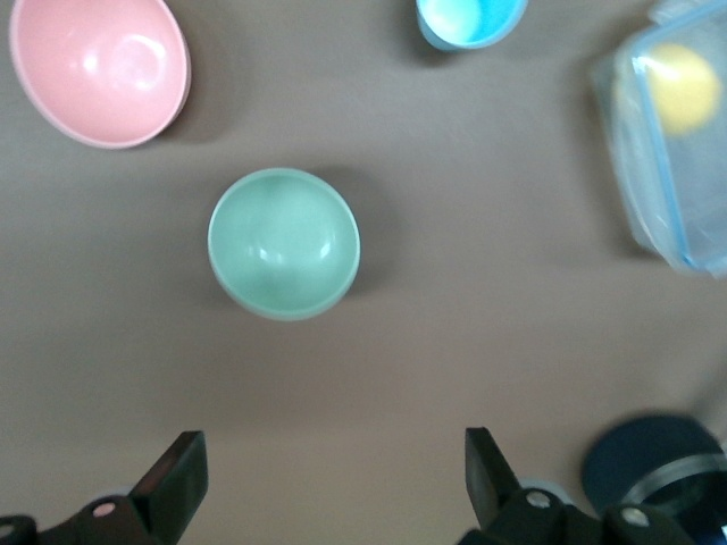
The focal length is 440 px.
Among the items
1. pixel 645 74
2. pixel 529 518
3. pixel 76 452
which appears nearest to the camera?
pixel 529 518

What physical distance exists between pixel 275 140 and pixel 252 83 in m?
0.052

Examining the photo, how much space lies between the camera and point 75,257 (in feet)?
1.454

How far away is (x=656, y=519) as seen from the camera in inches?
3.67

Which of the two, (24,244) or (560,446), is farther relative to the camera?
(560,446)

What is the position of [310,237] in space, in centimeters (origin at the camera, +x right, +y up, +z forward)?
(-5.4, 3.6, 43.1)

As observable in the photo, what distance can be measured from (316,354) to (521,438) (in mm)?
260

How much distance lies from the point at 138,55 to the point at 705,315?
2.014 feet

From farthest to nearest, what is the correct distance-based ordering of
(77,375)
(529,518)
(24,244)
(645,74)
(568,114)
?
(77,375), (24,244), (568,114), (645,74), (529,518)

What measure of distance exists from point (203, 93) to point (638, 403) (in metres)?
0.563

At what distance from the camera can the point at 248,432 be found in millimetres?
508

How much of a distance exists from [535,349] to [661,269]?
150mm

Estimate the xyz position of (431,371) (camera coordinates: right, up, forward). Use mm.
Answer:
(71, -107, 482)

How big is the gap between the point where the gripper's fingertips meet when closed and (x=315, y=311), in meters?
0.262

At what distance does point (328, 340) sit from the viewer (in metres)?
0.471

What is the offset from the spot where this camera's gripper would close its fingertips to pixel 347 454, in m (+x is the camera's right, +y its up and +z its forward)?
(-0.012, -0.153, 0.354)

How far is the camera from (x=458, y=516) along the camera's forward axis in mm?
546

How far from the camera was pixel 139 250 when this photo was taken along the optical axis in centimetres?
44.1

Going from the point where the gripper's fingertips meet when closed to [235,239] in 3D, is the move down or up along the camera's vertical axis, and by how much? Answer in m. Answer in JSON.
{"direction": "up", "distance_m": 0.093}

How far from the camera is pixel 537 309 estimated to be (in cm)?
46.0

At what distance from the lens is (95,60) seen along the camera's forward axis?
383mm

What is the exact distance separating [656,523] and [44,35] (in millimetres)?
491

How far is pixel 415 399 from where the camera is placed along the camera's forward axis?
493 millimetres

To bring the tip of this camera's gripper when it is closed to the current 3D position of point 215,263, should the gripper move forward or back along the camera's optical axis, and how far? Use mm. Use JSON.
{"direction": "forward", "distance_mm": 243}

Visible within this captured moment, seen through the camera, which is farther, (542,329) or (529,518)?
(542,329)

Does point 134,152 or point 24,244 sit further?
point 24,244

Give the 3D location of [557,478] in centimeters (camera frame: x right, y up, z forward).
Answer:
(23.1, -24.8, 52.8)
